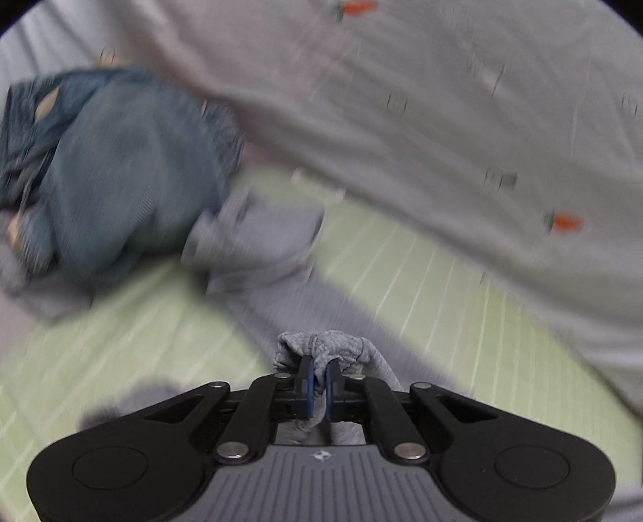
nearer item, the spot at (519, 289) vs the grey trousers at pixel (281, 257): The grey trousers at pixel (281, 257)
the spot at (195, 169) z-depth: 10.9 inches
straight-line distance the grey trousers at pixel (281, 257) to the spot at (416, 242): 10.2 inches
front-most of the spot at (399, 92), the spot at (174, 322): The spot at (174, 322)
the spot at (510, 187) depth: 14.7 inches
